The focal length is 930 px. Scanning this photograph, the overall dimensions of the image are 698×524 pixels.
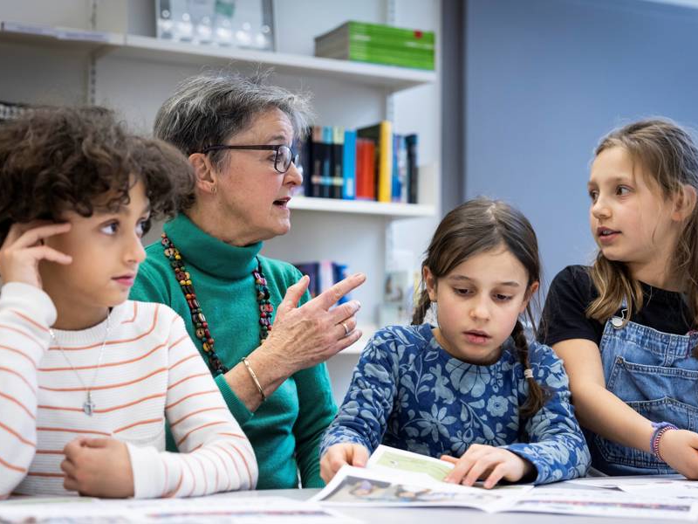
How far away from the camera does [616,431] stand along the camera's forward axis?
62.8 inches

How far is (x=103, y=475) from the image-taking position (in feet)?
3.58

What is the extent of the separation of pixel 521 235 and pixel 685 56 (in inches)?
124

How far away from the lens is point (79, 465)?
1.09 m

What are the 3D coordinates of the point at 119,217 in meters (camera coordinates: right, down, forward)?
(-0.30, -0.06, 1.21)

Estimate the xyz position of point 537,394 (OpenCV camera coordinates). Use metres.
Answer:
(0.31, 0.22, 1.53)

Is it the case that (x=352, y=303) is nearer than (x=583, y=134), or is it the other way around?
(x=352, y=303)

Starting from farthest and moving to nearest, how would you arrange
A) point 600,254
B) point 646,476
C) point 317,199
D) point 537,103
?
point 537,103 → point 317,199 → point 600,254 → point 646,476

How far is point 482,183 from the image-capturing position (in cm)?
385

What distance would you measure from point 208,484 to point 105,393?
181 mm

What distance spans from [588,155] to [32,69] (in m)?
2.30

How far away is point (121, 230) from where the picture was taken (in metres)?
1.21

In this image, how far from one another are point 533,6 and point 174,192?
303cm

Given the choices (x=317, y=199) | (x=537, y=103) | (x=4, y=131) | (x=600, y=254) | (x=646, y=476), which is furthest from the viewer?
(x=537, y=103)

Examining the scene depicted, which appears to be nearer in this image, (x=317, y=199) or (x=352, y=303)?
(x=352, y=303)

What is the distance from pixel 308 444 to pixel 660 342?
2.32ft

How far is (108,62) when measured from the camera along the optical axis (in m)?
3.31

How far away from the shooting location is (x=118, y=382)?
1229mm

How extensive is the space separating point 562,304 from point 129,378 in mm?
922

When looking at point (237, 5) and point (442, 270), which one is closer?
point (442, 270)

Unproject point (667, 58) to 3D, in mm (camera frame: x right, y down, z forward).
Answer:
(1470, -942, 4286)

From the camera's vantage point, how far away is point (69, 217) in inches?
46.9

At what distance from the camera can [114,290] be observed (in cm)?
120
